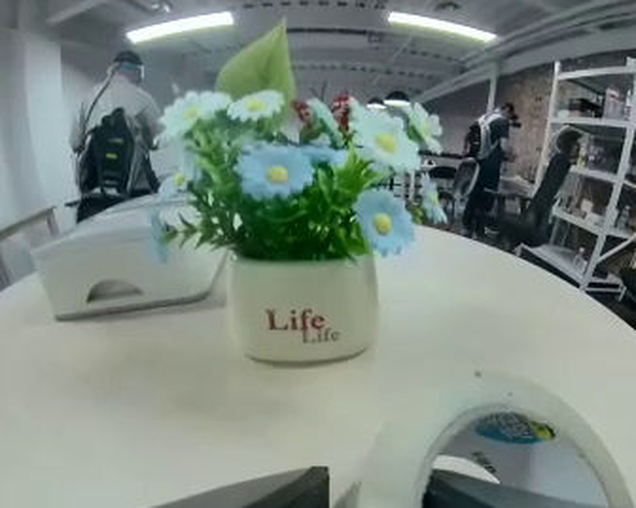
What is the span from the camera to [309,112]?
0.632 ft

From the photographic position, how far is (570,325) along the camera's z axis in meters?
0.238

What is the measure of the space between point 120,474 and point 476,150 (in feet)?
11.443

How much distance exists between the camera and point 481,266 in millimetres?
390

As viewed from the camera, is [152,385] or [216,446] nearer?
[216,446]

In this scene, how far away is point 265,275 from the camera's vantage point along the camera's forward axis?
0.591ft

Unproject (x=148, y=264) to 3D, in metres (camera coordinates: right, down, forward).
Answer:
(-0.167, 0.004, 0.271)

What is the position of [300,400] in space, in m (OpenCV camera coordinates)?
(-0.014, 0.093, 0.168)

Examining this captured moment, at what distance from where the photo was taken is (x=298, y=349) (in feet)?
0.622

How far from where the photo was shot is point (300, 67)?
16.568ft

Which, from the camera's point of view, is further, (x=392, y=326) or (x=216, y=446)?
(x=392, y=326)

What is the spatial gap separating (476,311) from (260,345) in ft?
0.727

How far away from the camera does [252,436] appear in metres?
0.143

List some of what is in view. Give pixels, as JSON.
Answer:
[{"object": "table", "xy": [42, 433]}]

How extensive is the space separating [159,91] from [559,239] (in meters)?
5.860

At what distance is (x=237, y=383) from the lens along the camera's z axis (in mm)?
185

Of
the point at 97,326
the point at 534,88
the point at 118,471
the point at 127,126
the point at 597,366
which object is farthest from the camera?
the point at 534,88

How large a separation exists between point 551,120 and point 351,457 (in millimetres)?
3249
